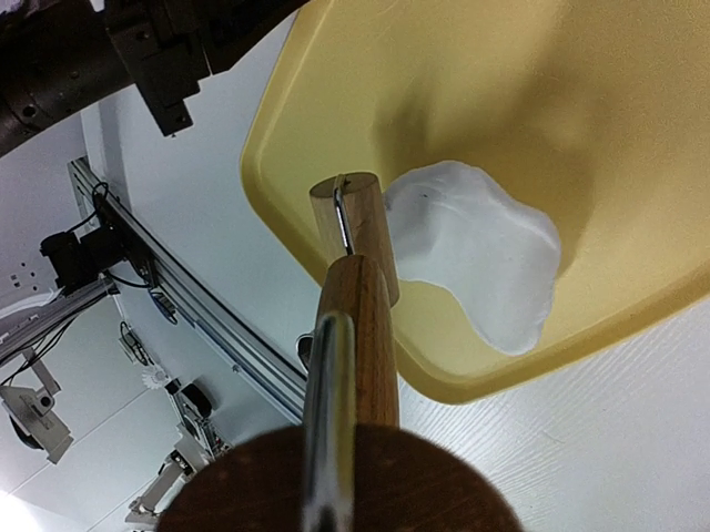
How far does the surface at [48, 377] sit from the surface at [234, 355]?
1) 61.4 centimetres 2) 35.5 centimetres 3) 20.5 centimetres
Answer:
1
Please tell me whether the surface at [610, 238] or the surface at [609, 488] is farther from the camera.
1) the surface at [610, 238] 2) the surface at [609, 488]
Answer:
2
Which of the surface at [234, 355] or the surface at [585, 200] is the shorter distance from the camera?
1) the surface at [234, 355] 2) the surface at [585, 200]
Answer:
2
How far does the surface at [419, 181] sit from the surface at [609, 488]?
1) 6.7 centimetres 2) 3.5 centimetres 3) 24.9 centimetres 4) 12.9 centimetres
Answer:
3
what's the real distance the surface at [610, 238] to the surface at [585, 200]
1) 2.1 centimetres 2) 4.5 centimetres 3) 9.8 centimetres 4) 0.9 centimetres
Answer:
1
